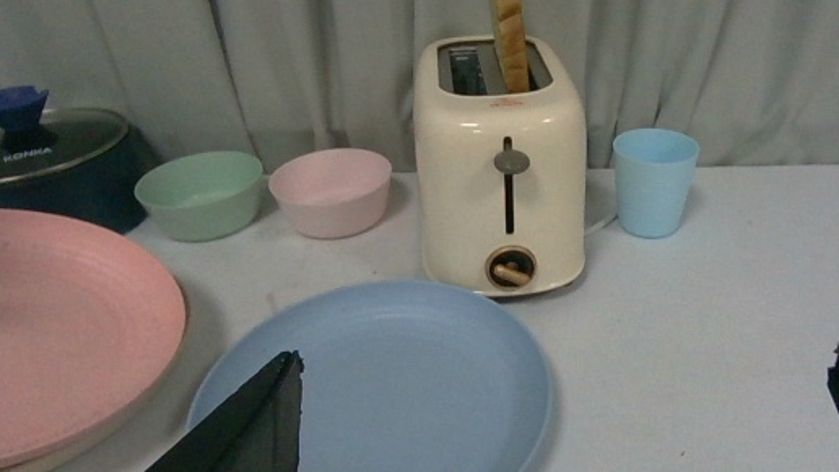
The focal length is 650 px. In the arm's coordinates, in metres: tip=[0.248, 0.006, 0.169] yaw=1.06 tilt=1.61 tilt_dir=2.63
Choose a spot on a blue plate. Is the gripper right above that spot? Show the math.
Blue plate: pixel (394, 406)
Spot straight below the gripper: below the picture
Error right in the picture: about -0.079 m
Error up in the picture: about 0.241 m
Picture right, in the arm's axes = (cos(yaw), sin(yaw)) = (cos(1.06), sin(1.06)) = (0.489, 0.872)
Picture up, in the arm's axes = (-sin(yaw), cos(yaw)) = (-0.872, 0.489)
Move = error right * picture right + error up * picture up = -0.079 * (0.489, 0.872) + 0.241 * (-0.872, 0.489) = (-0.249, 0.049) m
Goal = tip + move = (0.248, 0.006) + (-0.249, 0.049) = (-0.001, 0.055) m
Length of the move = sqrt((-0.249)^2 + 0.049^2) = 0.254 m
Lined up (within 0.02 m)? 0.254 >= 0.02, so no
